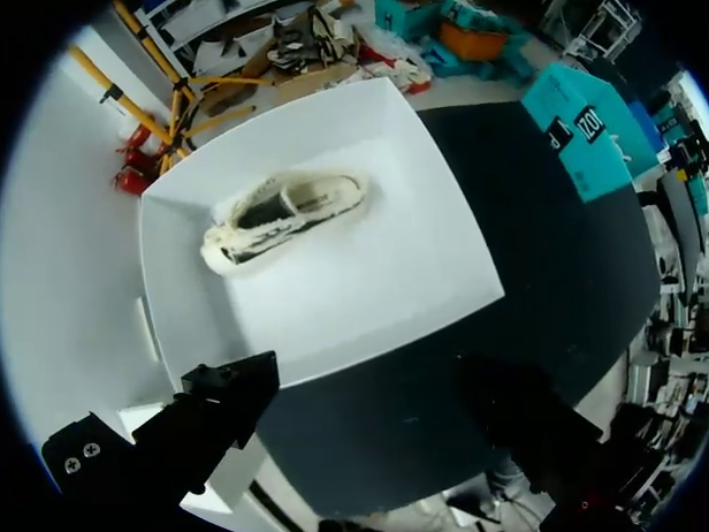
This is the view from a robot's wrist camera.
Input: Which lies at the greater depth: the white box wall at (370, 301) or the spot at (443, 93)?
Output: the spot at (443, 93)
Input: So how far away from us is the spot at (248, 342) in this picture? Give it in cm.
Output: about 33.8 cm
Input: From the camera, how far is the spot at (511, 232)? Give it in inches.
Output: about 13.9 in
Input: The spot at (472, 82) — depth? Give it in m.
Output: about 1.215 m
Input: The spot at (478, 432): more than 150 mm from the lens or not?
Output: yes
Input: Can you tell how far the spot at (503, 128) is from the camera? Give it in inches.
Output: about 15.1 in
